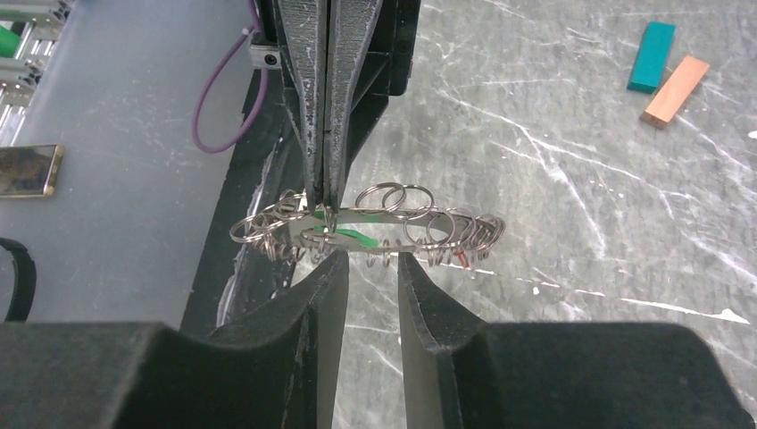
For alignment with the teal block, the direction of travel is right.
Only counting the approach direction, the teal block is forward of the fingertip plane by 12.3 in.
